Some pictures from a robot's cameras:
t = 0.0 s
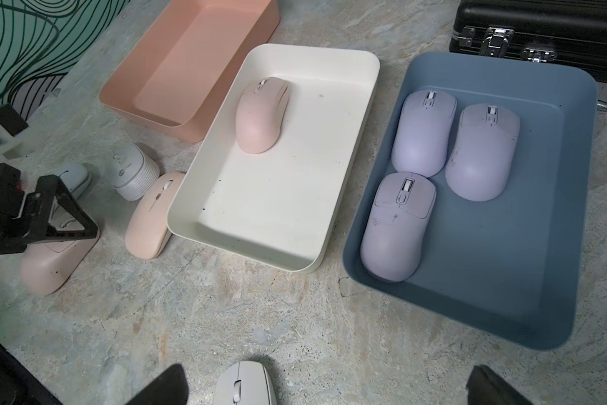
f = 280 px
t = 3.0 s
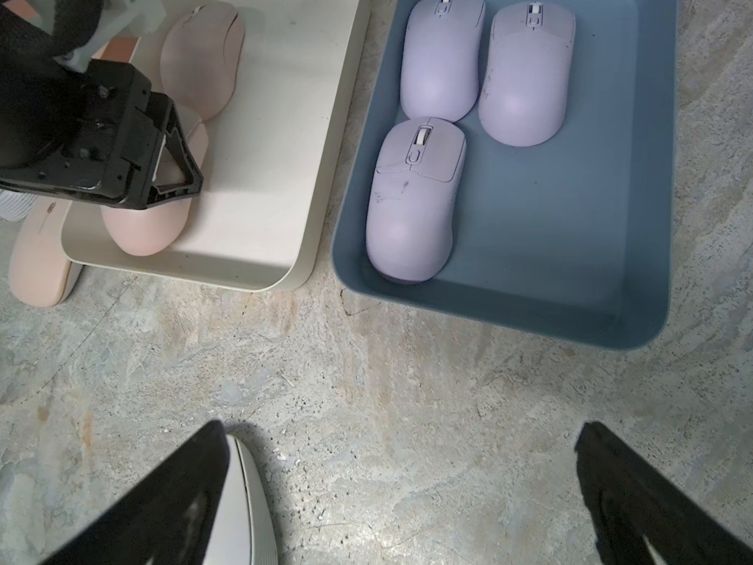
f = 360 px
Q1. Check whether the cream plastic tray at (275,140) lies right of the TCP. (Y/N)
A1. N

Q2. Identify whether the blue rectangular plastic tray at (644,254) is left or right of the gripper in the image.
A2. right

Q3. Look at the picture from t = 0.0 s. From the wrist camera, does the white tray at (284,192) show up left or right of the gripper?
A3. left

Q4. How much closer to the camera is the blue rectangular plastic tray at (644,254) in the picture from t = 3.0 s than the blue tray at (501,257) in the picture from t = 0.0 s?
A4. 6.0 centimeters

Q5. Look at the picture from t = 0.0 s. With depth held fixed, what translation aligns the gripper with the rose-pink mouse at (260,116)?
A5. 8.1 centimeters to the left, 4.2 centimeters up

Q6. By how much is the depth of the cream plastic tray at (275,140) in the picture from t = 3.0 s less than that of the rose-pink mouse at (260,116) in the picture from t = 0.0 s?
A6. 5.3 centimeters

